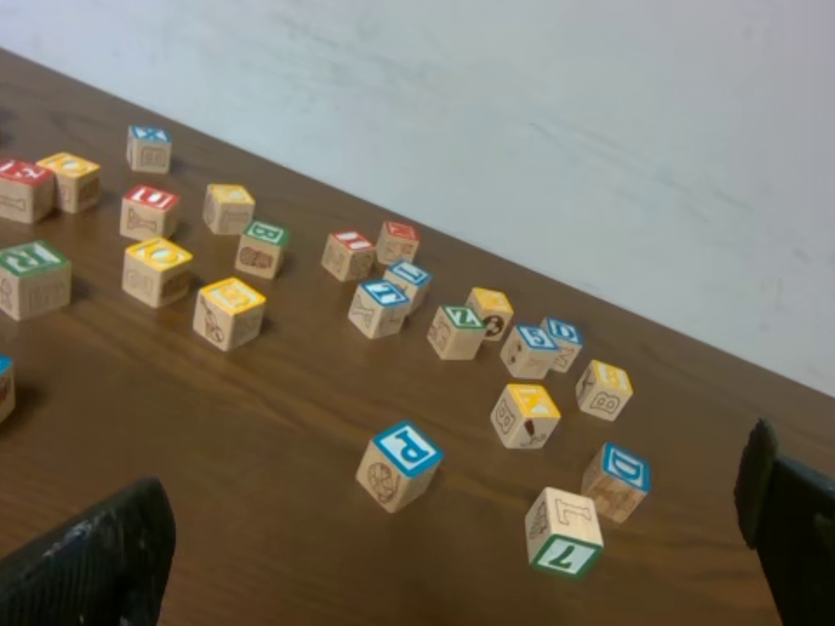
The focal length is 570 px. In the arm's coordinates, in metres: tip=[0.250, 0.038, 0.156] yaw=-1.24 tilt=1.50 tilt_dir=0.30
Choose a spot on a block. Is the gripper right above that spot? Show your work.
Block: at (399, 466)
Spot straight below the gripper: below the picture
Offset right in the picture ≈ 0.022 m
Offset up in the picture ≈ 0.142 m
Picture right, in the arm's axes = (cos(yaw), sin(yaw)) = (cos(-1.24), sin(-1.24)) = (0.325, -0.946)
Picture up, in the arm's axes = (-sin(yaw), cos(yaw)) = (0.946, 0.325)
Move = offset right × picture right + offset up × picture up = 0.022 × (0.325, -0.946) + 0.142 × (0.946, 0.325) = (0.141, 0.025) m
Goal = tip + move = (0.250, 0.038) + (0.141, 0.025) = (0.391, 0.063) m
Distance to move = √(0.141² + 0.025²) = 0.143 m
Lined up (within 0.02 m)? 0.143 ≥ 0.02, so no
